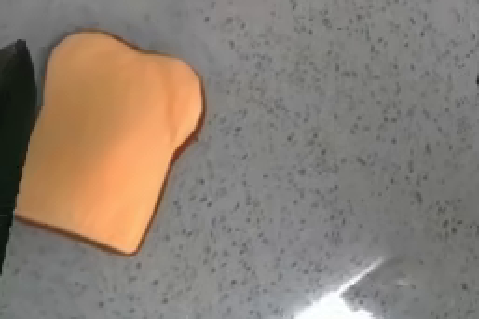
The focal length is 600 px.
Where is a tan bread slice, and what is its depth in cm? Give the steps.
Pixel: (122, 99)
Endpoints: (77, 236), (137, 51)
Size in the image = √((137 - 77)² + (236 - 51)²) = 194 px
Actual size ≈ 10.9 cm
Depth = focal length · actual size / size in the image = 600 · 10.9 / 194 = 33.7 cm
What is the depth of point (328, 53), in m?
0.388
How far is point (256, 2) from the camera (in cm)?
39.1
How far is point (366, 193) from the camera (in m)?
0.372
